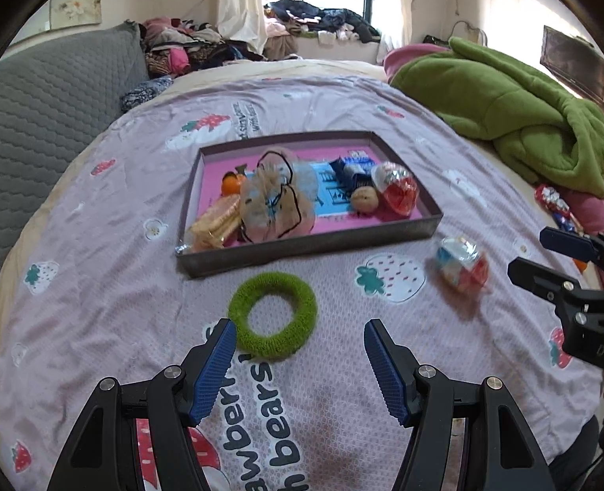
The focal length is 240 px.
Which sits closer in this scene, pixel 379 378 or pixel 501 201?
pixel 379 378

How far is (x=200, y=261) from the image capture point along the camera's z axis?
0.224 m

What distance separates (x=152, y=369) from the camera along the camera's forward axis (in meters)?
0.163

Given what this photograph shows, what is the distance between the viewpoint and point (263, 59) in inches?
64.03

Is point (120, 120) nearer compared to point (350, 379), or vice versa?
point (350, 379)

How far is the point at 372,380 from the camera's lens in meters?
0.160

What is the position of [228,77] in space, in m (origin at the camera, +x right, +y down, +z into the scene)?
(-0.346, -0.797, 0.915)

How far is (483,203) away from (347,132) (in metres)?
0.259

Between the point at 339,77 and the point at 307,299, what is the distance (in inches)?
35.59

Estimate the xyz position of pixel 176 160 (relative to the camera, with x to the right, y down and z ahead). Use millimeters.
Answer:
(-223, -154, 378)

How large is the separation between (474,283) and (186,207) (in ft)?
1.065

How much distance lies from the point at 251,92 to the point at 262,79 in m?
0.189

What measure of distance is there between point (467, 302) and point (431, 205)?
5.06 inches

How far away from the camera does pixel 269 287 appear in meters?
0.214

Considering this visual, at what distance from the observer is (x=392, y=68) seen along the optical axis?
26.08 inches

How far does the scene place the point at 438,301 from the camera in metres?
0.207

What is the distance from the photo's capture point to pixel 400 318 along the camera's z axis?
19.7cm

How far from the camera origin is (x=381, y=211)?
0.289 meters

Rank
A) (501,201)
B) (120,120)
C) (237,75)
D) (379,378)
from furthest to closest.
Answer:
(237,75), (120,120), (501,201), (379,378)

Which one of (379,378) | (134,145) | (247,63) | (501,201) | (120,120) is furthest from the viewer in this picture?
(247,63)

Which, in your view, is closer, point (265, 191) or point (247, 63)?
point (265, 191)

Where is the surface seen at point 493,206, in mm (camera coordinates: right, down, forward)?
(314, -69, 306)

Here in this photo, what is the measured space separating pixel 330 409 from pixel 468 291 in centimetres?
16.6
